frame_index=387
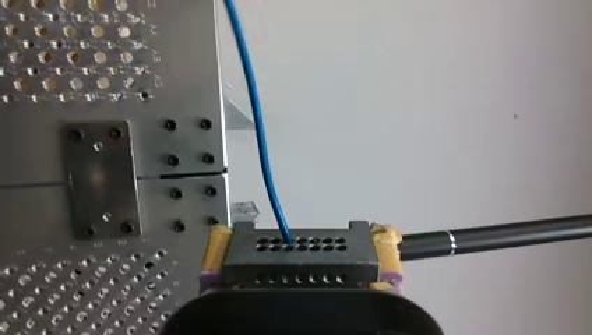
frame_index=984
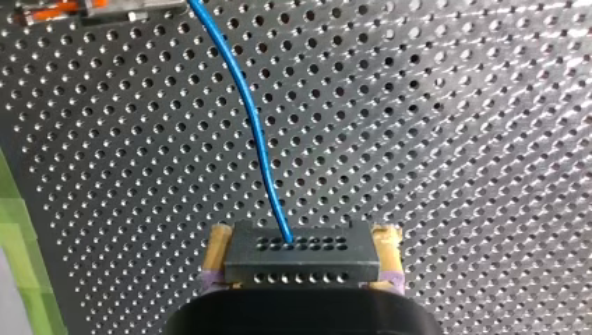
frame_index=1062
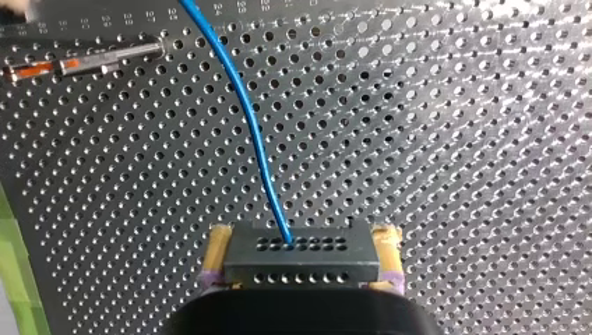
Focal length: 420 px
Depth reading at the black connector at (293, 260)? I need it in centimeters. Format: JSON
{"result_cm": 10.7}

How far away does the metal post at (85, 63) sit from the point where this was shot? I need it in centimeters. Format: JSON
{"result_cm": 23.4}

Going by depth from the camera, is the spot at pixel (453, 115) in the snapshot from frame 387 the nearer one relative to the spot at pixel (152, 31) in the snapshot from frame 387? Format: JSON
{"result": false}

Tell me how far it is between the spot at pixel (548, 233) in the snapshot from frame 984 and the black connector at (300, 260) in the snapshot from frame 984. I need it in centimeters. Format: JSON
{"result_cm": 36.6}

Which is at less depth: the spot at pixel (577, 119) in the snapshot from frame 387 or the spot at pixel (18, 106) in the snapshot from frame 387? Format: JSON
{"result": "spot at pixel (18, 106) in the snapshot from frame 387"}

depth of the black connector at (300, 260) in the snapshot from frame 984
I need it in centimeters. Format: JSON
{"result_cm": 10.5}

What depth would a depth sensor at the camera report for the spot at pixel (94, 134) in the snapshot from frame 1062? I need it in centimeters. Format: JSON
{"result_cm": 40.5}

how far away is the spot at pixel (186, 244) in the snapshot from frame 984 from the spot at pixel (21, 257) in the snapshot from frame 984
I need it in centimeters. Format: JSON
{"result_cm": 17.8}

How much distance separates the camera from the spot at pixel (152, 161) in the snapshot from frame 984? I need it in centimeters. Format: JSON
{"result_cm": 38.6}

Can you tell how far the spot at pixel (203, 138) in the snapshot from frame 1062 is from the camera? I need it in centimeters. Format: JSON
{"result_cm": 39.8}

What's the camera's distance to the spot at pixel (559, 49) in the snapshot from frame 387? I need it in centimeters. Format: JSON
{"result_cm": 121.1}

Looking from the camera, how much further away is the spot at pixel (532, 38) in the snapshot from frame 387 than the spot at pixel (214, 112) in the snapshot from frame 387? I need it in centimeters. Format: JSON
{"result_cm": 81.0}

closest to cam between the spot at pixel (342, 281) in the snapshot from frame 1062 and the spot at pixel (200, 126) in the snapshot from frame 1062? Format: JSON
{"result": "spot at pixel (342, 281) in the snapshot from frame 1062"}

